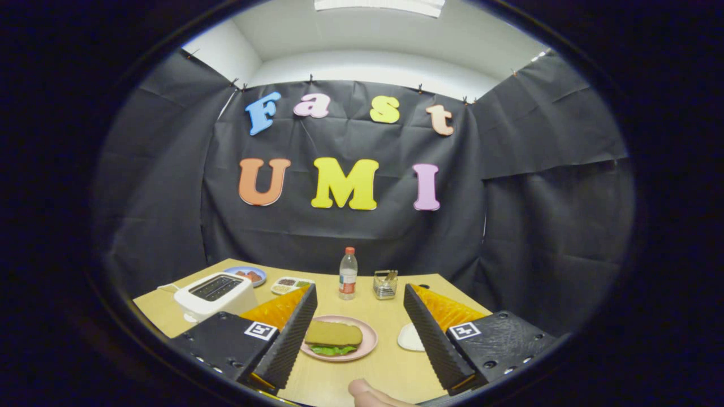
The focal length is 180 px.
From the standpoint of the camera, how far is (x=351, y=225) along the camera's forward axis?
0.985m

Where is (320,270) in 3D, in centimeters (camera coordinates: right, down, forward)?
(-26.0, 40.5, 93.6)

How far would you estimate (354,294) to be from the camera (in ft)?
2.006

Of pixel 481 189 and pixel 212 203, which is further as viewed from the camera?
pixel 481 189

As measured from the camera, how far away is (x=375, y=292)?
2.069ft

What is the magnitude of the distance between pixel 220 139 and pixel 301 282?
44.69 inches

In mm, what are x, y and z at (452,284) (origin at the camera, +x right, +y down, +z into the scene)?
(557, 575, 991)

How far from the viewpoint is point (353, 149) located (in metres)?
0.988

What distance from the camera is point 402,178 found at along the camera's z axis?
1.025m

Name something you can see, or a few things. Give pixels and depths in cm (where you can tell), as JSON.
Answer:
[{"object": "clear holder", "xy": [386, 284]}, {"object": "blue plate", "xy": [249, 275], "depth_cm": 59.9}, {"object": "white tray", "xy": [408, 337], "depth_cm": 35.3}, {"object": "wooden table", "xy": [384, 367]}, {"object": "pink plate", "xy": [369, 341], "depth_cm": 32.8}, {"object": "water bottle", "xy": [348, 274]}]

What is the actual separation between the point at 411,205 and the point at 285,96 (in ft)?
3.900

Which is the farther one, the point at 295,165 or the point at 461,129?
the point at 461,129

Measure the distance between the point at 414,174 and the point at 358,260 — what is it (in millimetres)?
644

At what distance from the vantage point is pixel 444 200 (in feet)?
3.386

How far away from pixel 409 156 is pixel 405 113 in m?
0.362

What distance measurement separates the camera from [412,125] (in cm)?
103.2

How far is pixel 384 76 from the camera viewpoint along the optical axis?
1012 millimetres

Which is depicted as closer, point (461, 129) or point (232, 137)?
point (232, 137)
